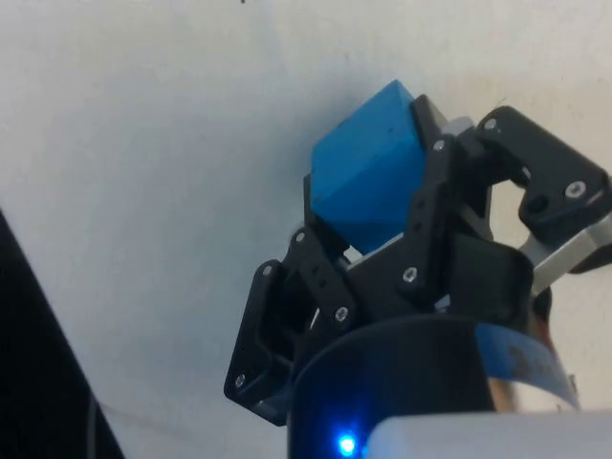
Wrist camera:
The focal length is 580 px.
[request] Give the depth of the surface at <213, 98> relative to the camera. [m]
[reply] The camera is 0.318 m from the surface at <213, 98>.
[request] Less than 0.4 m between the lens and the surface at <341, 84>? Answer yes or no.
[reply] Yes.
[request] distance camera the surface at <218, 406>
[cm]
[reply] 48.9 cm, roughly.
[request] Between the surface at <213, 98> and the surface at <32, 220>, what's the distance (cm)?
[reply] I'd say 15.9 cm.
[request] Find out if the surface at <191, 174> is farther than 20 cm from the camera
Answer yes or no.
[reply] Yes.
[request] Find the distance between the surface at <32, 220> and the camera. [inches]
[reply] Depth: 15.1 in.
